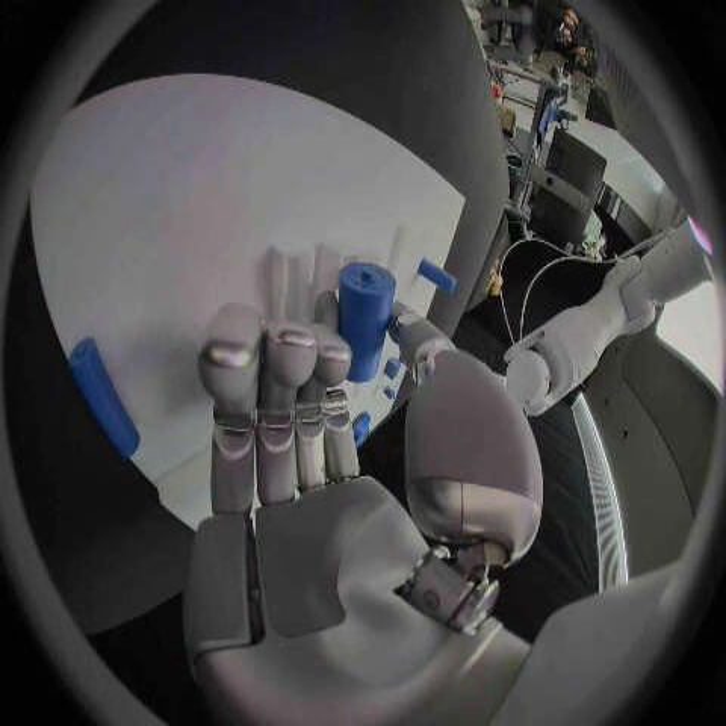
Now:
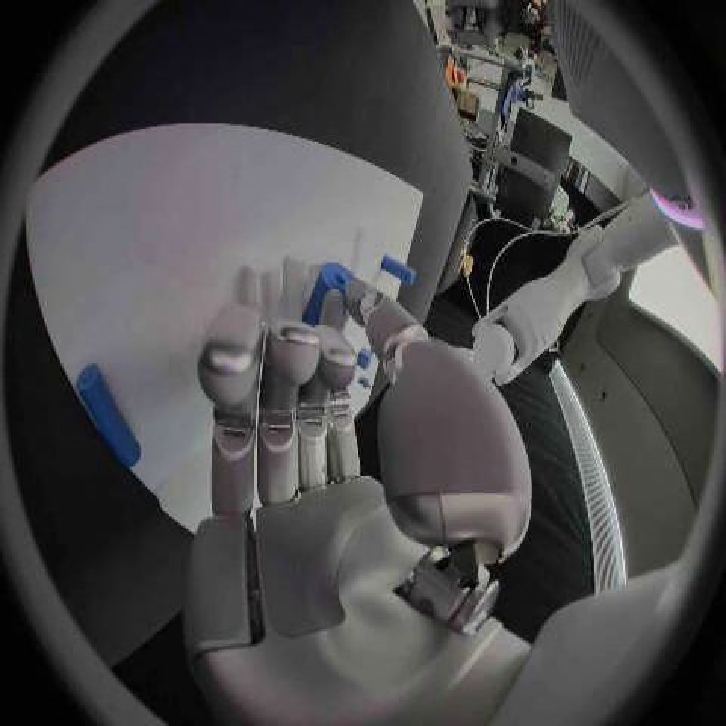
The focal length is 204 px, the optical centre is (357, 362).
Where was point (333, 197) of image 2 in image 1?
[376, 185]
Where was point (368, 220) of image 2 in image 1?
[409, 218]
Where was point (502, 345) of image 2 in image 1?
[537, 374]
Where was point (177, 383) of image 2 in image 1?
[183, 369]
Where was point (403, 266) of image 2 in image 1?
[441, 272]
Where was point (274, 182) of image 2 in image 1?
[313, 153]
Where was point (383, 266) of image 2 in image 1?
[420, 270]
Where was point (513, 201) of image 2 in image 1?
[546, 224]
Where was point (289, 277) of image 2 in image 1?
[322, 266]
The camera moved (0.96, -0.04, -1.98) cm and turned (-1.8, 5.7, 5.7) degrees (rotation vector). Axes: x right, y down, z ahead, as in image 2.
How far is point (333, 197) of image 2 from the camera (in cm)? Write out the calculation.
Match in image 1: (376, 185)
Lens distortion: too large to triangulate
Depth: about 13.9 cm
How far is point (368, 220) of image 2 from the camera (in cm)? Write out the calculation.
Match in image 1: (409, 218)
Lens distortion: too large to triangulate
Depth: about 18.7 cm
